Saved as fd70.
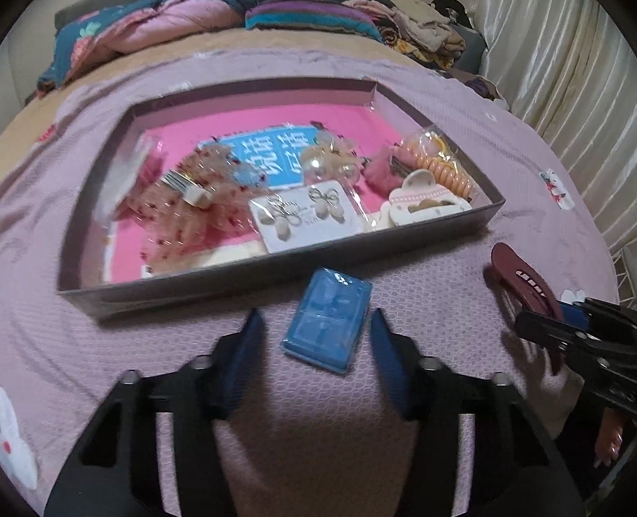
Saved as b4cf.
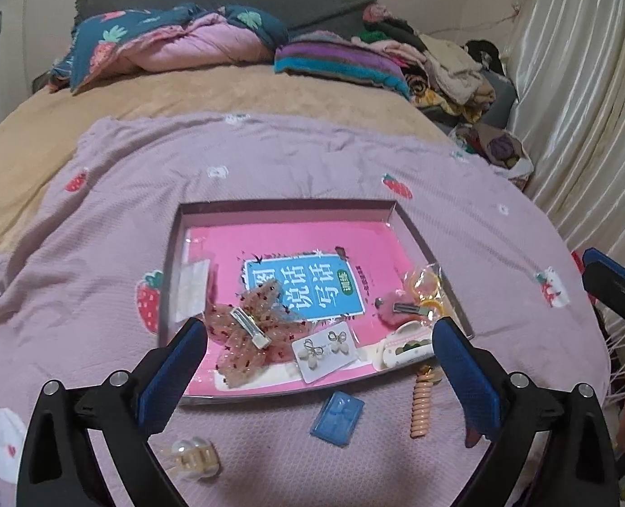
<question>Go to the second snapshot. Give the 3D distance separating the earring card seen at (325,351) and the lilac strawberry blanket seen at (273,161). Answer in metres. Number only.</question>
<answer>0.336</answer>
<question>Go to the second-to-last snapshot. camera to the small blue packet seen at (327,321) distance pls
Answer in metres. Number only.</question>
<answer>0.108</answer>
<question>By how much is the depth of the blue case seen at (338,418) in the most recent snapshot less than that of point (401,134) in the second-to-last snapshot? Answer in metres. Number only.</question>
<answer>0.055</answer>
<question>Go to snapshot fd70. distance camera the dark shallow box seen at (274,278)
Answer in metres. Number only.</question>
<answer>0.123</answer>
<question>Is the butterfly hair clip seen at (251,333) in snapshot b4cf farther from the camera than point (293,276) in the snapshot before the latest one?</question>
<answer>Yep.</answer>
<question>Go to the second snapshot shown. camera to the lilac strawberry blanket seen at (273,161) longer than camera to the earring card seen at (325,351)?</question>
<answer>Yep.</answer>
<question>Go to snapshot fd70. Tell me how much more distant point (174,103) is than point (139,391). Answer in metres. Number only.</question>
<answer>0.147</answer>
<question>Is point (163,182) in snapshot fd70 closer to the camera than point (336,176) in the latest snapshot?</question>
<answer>Yep.</answer>
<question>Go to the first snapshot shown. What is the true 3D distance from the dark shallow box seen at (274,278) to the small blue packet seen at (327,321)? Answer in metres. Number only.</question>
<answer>0.034</answer>
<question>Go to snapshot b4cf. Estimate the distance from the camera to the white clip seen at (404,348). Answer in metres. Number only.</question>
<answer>0.248</answer>
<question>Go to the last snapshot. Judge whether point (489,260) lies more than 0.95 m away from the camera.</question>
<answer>Nope.</answer>
